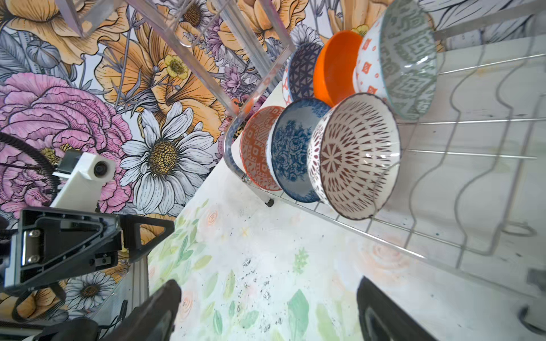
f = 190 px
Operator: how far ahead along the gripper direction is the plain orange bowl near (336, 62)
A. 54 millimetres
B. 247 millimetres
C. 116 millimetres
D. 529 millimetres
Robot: B
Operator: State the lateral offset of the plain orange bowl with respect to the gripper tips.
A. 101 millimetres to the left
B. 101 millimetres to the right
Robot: B
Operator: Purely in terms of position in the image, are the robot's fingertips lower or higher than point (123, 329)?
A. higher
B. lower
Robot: A
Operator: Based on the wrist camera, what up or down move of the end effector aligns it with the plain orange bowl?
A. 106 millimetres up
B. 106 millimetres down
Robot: A
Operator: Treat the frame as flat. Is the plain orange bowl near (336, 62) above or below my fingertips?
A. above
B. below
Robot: A
